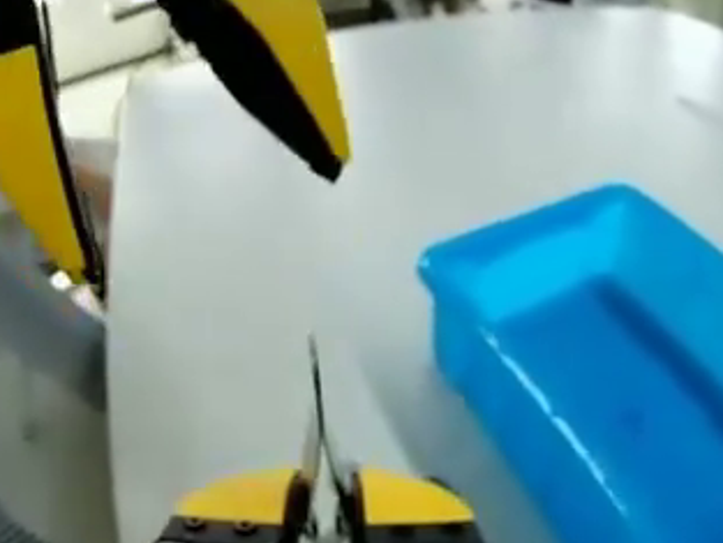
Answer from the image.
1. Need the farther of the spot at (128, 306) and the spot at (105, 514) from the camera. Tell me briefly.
The spot at (128, 306) lies farther out.
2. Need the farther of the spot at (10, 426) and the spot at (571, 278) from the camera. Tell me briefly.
The spot at (571, 278) lies farther out.
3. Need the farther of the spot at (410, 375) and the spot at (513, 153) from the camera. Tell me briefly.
The spot at (513, 153) lies farther out.
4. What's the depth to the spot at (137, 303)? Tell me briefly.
Somewhere near 0.251 m.
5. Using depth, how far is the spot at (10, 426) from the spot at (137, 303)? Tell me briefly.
Around 0.101 m.
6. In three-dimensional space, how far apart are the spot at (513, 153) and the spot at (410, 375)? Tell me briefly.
About 0.219 m.
